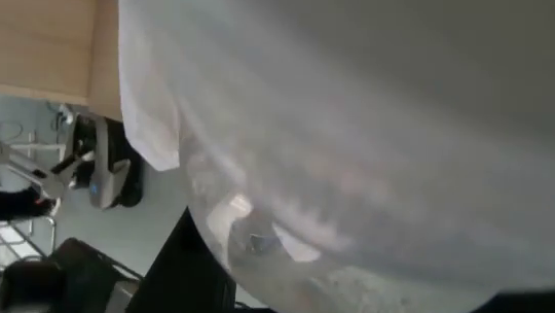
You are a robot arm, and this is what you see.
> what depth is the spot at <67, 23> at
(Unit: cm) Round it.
about 77 cm
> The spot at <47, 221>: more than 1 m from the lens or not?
yes
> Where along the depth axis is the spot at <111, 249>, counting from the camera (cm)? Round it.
about 203 cm
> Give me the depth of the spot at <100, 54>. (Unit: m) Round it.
about 0.83 m
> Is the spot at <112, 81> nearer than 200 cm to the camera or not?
yes
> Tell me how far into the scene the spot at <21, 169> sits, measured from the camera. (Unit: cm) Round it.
about 166 cm
